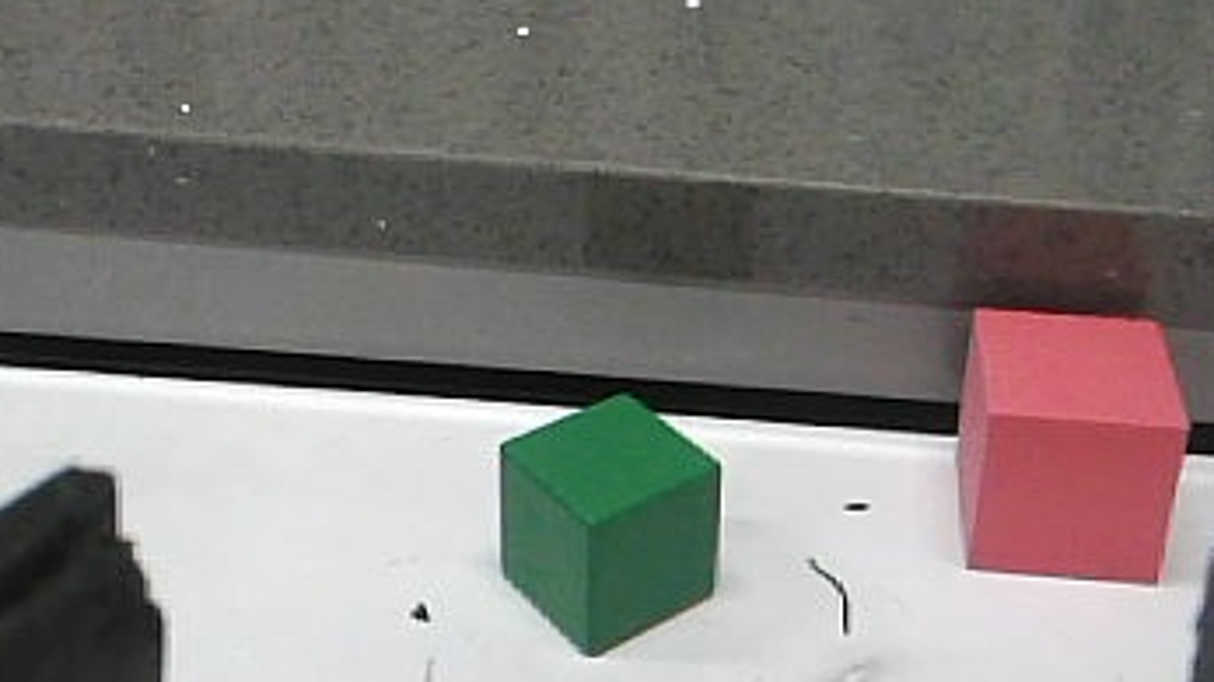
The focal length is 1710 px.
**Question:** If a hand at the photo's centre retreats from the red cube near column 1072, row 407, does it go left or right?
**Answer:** Left

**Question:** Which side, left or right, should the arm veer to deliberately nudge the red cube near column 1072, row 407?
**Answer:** Right

